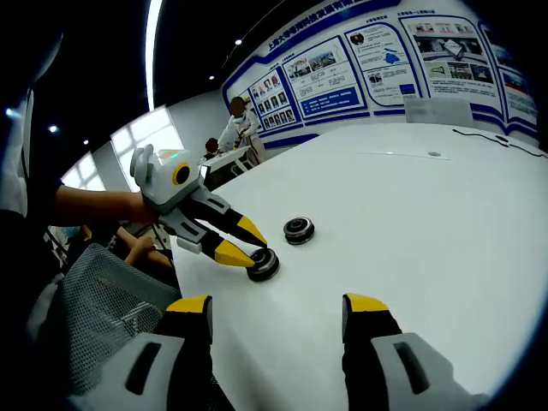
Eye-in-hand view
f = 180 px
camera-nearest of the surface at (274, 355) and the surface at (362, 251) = surface at (274, 355)
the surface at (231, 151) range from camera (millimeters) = 2255
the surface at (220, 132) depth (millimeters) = 3916
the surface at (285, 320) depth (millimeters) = 152
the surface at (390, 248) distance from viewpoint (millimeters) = 177
